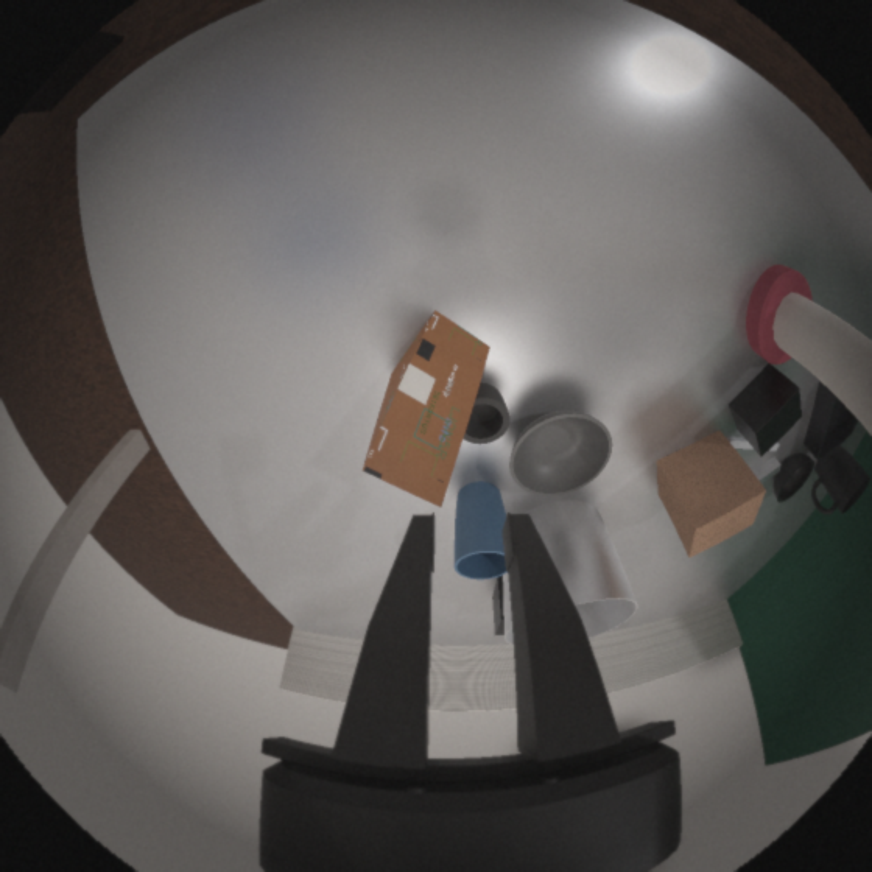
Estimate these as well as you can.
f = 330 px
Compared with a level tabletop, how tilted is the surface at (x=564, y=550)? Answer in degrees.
86 deg

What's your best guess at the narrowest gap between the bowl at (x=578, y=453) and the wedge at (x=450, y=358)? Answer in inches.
2 in

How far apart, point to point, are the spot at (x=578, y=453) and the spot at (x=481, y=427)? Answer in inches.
4 in

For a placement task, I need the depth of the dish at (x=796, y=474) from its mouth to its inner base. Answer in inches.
1 in

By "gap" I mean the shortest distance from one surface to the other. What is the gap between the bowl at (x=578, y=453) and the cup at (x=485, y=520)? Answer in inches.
1 in

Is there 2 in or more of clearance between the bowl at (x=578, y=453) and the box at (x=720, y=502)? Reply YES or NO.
YES

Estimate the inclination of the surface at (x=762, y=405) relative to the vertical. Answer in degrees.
0 deg

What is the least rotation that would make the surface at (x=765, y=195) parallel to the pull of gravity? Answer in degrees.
90 deg

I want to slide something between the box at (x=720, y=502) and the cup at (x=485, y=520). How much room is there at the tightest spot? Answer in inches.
6 in

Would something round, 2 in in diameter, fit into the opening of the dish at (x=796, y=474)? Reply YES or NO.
YES

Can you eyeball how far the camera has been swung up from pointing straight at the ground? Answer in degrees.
38 deg

